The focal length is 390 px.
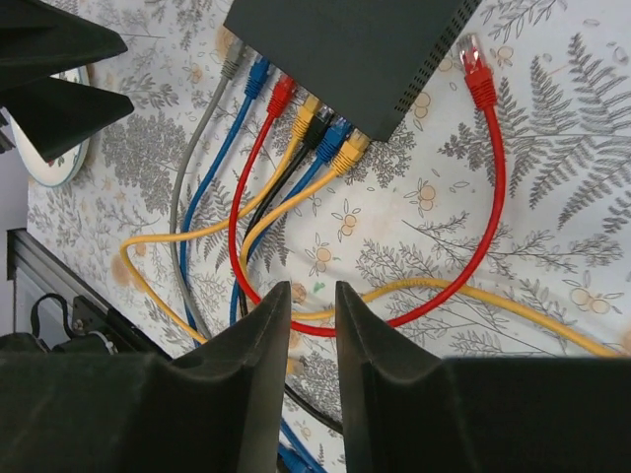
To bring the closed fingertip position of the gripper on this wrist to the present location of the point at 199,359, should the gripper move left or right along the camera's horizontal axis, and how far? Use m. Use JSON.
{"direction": "left", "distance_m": 0.022}

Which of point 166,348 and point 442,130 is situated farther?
point 166,348

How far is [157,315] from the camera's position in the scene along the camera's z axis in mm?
441

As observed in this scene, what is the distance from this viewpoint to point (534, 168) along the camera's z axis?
0.219m

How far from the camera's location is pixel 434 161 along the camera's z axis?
24.9 centimetres

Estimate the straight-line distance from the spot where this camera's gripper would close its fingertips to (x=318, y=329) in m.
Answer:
0.142

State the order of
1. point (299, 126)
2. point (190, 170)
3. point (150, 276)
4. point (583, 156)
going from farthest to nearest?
point (150, 276) > point (190, 170) > point (299, 126) > point (583, 156)

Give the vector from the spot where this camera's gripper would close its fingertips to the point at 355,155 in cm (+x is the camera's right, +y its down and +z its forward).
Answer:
(2.8, -7.6, 11.0)

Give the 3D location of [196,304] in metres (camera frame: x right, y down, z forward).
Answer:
(-0.123, 0.065, 0.399)

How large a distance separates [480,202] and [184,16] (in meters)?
0.312

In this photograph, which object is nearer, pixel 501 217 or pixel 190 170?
pixel 501 217

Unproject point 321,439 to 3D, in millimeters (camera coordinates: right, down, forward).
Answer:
(5, 171, 332)

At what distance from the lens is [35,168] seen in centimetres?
52.1

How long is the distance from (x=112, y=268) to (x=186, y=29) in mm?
295

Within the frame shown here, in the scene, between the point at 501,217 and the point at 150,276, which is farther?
the point at 150,276

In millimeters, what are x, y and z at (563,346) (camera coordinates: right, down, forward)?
(144, 61, 223)

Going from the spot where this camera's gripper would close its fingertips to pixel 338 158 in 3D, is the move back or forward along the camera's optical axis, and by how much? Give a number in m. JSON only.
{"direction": "forward", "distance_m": 0.116}

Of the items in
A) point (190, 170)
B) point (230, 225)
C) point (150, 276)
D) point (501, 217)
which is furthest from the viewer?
point (150, 276)

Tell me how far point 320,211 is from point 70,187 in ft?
1.304

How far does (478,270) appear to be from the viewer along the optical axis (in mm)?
243

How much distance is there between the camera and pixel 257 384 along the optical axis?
71 millimetres

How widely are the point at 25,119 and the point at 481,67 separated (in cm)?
31.2

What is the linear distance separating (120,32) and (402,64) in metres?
0.341

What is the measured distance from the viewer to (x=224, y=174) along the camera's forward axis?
35.3 cm

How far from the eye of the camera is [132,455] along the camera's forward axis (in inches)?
1.26

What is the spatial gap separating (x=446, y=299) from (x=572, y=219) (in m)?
0.082

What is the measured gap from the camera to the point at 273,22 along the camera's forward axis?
0.890 feet
